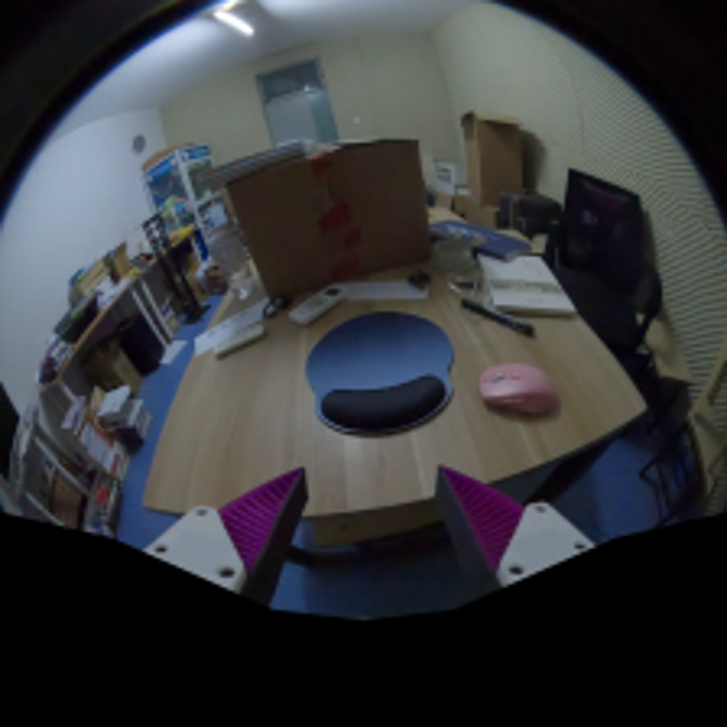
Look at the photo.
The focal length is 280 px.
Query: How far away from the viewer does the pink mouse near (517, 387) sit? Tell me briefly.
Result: It's about 308 millimeters away.
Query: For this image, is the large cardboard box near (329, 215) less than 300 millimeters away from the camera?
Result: No.
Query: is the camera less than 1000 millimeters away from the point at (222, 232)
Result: Yes.
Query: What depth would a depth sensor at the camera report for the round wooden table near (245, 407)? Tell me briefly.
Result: 417 millimeters, roughly.
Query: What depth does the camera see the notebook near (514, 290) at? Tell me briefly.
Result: Roughly 484 millimeters from the viewpoint.
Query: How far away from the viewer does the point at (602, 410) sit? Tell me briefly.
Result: Depth: 281 millimeters.
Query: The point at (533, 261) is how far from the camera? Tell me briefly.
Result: Looks like 568 millimeters.
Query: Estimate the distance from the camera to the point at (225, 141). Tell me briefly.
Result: 2547 millimeters from the camera.
